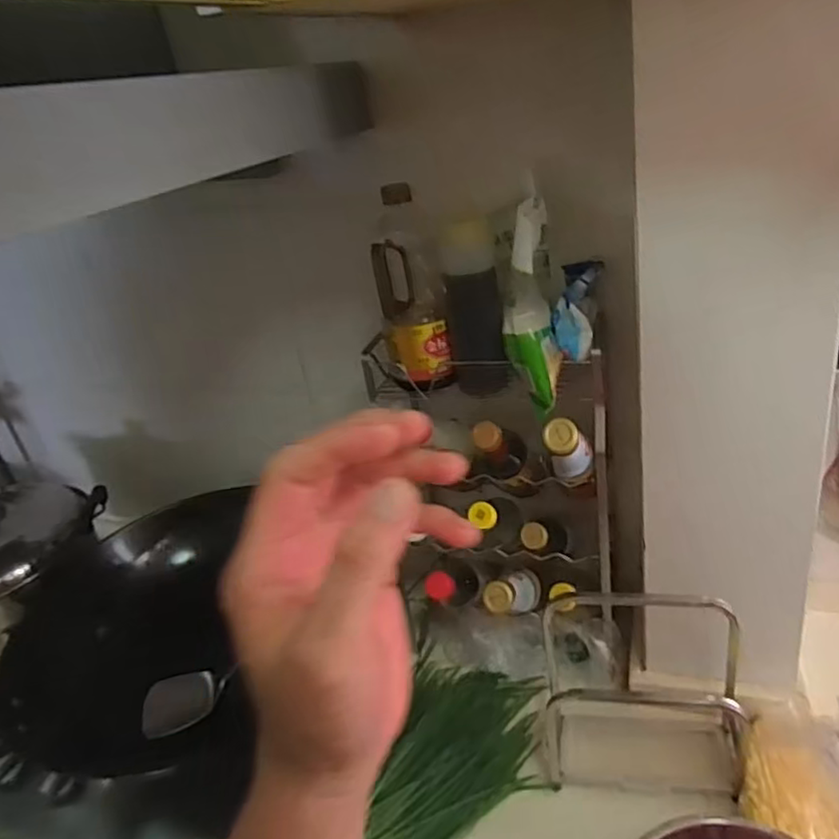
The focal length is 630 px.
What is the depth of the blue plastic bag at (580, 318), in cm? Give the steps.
Edge pixels: (582, 262), (571, 362)
Actual span ≈ 12.0 cm
Span in the image = √((582 - 571)² + (362 - 262)²) = 101 px
Distance = focal length × actual span / span in the image = 630 × 12.0 / 101 = 74.9 cm
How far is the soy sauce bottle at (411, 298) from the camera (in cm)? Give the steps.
Edge pixels: (388, 183), (426, 389)
Actual span ≈ 25.7 cm
Span in the image = √((426 - 388)² + (389 - 183)²) = 209 px
Distance = focal length × actual span / span in the image = 630 × 25.7 / 209 = 77.5 cm
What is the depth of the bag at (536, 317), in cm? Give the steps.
Edge pixels: (523, 199), (546, 415)
Actual span ≈ 24.0 cm
Span in the image = √((546 - 523)² + (415 - 199)²) = 217 px
Distance = focal length × actual span / span in the image = 630 × 24.0 / 217 = 69.7 cm
